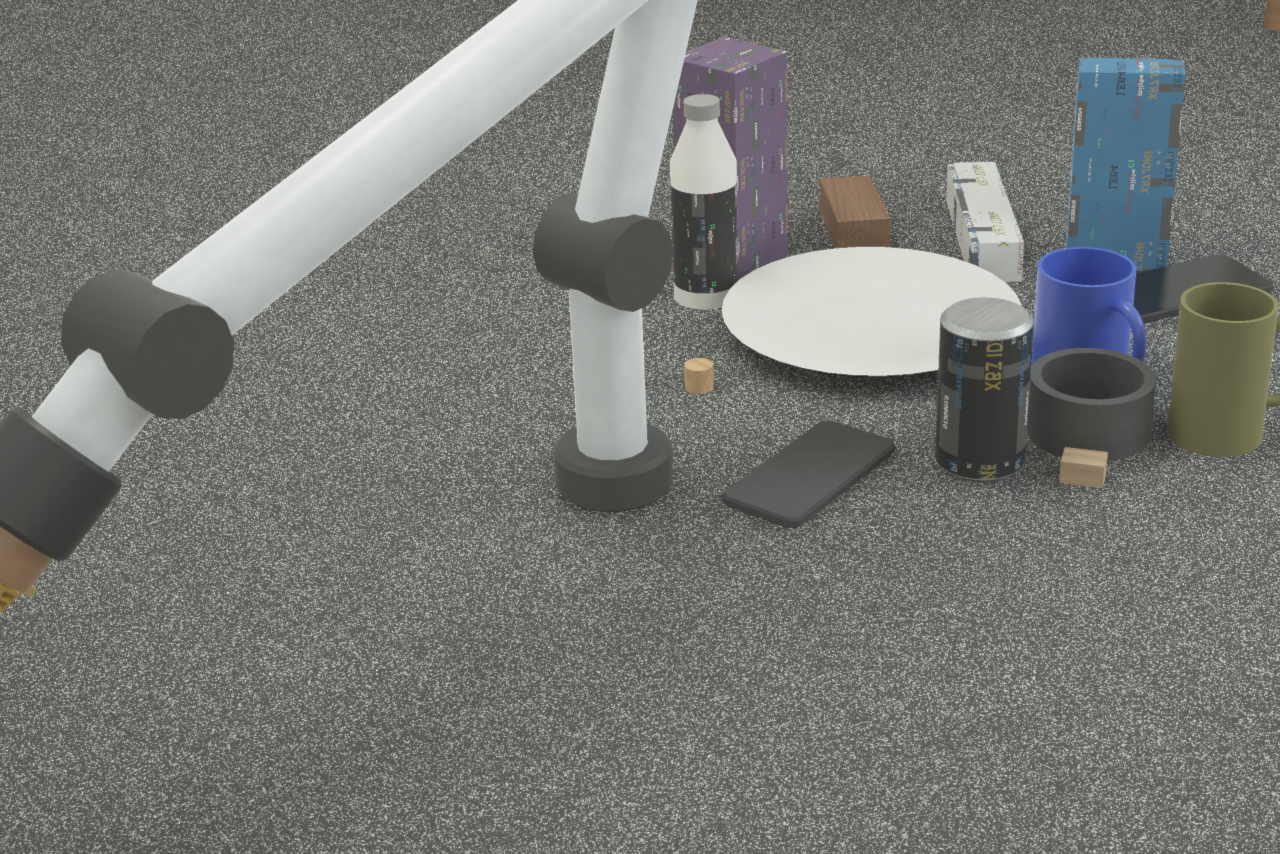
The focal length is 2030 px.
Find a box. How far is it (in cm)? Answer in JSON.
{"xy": [1125, 157], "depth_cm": 174.8}
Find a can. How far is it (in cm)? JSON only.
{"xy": [983, 388], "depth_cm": 144.6}
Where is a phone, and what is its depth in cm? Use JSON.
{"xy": [808, 473], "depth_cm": 149.1}
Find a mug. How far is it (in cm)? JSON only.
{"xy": [1086, 303], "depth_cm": 156.3}
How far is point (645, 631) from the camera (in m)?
1.335
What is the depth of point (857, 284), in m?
1.779
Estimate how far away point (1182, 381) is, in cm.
150.0
